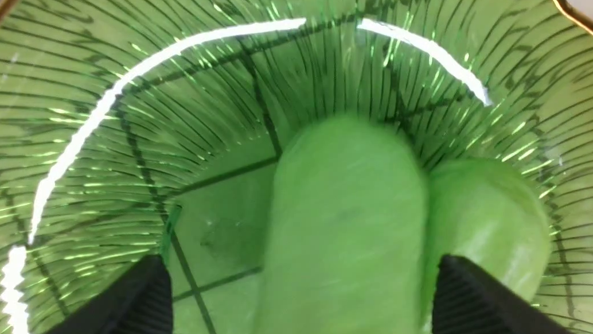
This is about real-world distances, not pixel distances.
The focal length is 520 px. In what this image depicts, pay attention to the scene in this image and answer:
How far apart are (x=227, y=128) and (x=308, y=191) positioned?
37 mm

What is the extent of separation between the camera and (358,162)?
6.05 inches

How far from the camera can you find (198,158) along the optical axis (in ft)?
0.566

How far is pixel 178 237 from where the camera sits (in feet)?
0.582

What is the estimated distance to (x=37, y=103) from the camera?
16.0 centimetres

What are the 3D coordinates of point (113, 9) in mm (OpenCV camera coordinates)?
(-55, -47, 155)

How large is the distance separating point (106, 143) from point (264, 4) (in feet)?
0.222

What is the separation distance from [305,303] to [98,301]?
0.074 meters

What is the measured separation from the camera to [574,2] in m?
0.179

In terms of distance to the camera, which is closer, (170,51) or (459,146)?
(170,51)

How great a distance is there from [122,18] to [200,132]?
0.042 meters

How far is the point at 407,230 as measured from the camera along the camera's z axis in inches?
6.17

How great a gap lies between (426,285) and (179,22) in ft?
0.371

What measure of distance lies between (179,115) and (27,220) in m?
0.061

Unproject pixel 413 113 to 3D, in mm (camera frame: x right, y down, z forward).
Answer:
(41, -19, 181)

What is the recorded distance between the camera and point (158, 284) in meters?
0.105

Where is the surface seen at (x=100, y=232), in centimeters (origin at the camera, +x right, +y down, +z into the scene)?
(-6.6, 2.2, 17.4)

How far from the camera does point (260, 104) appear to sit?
0.564 feet

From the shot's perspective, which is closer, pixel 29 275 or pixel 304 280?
pixel 304 280

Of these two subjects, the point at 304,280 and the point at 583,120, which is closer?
the point at 304,280

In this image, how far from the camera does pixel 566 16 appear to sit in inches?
6.36
